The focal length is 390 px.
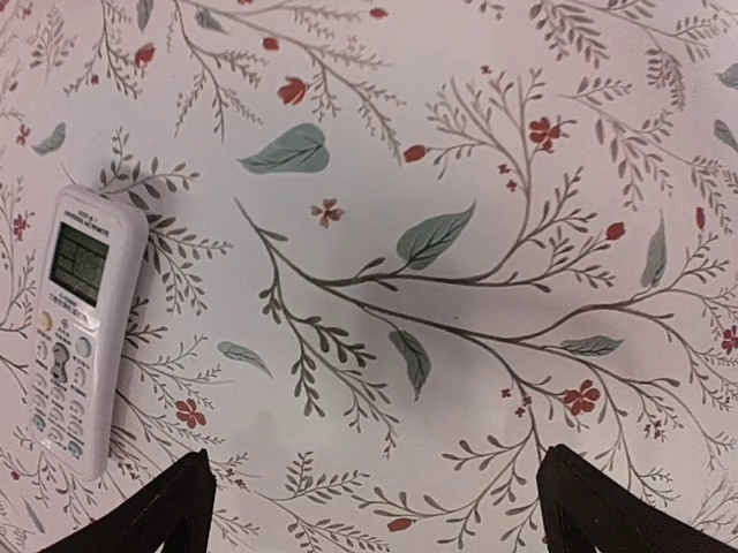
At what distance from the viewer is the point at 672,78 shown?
0.417 ft

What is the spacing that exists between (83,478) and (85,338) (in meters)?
0.072

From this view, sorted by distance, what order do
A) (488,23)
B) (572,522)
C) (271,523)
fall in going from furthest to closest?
(271,523)
(488,23)
(572,522)

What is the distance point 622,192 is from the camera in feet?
0.436

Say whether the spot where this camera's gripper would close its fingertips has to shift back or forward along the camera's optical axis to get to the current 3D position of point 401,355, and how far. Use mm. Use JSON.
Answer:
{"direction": "forward", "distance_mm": 49}

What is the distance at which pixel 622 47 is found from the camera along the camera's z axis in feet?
0.419

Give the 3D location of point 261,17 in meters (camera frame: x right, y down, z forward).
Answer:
(-0.045, -0.106, 0.135)

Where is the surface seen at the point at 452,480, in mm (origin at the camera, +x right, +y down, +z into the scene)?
(34, 85, 145)

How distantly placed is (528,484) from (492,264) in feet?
0.318

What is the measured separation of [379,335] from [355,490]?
2.69 inches

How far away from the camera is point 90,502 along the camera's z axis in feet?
0.517

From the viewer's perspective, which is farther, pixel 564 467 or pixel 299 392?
pixel 299 392

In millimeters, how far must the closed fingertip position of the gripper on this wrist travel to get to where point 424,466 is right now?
61

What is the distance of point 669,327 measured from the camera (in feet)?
0.446

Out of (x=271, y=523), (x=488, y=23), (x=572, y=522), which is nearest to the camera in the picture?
(x=572, y=522)

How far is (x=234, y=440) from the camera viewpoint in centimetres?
14.8

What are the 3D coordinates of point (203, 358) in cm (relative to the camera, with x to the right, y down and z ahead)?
(-6.7, 3.4, 14.6)

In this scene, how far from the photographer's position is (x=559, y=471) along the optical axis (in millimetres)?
82

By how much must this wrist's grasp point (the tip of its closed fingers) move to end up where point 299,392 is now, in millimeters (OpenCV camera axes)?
(-29, -8, 52)

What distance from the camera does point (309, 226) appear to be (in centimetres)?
14.0

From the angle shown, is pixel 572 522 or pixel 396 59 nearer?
pixel 572 522

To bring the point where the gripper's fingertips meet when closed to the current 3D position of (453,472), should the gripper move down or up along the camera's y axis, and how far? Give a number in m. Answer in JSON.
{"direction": "down", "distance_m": 0.028}

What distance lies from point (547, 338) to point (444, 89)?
10.1cm

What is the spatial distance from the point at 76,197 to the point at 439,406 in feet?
0.540

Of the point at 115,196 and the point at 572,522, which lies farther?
the point at 115,196

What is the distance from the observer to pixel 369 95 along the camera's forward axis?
13.5cm

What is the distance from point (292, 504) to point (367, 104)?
0.166 metres
